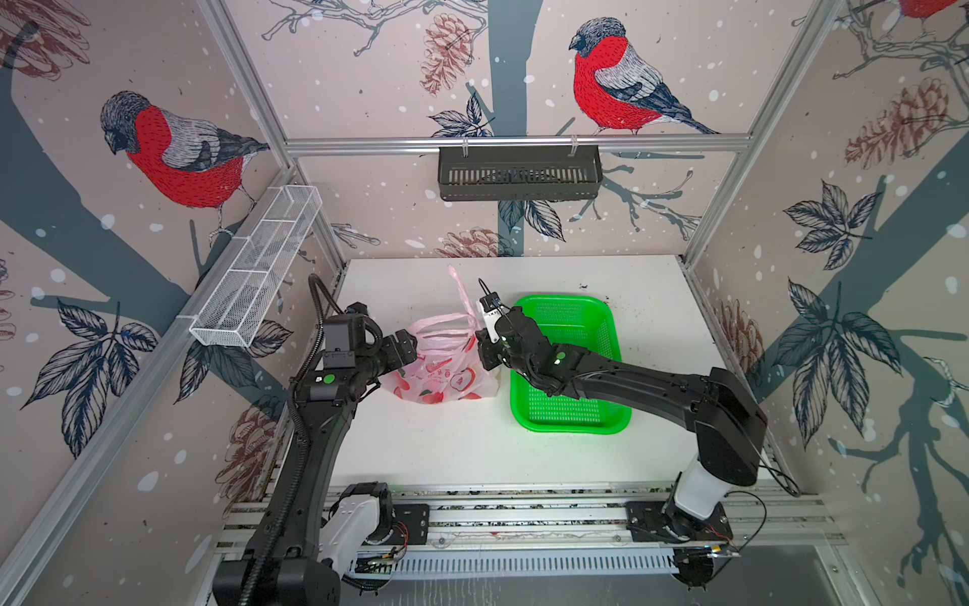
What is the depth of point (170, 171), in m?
0.66
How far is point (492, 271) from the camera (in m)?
1.28
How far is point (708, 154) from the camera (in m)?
1.01
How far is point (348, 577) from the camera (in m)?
0.69
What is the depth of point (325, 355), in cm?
58.0
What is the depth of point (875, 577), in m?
0.69
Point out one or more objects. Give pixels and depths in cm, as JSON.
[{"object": "white wire mesh shelf", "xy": [256, 263], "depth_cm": 81.0}]
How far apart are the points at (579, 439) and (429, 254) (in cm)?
76.3
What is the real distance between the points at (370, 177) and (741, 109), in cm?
99.4
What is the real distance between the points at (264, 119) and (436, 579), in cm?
107.5
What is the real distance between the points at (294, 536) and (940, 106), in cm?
103.8
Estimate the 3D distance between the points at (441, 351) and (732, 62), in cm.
94.1
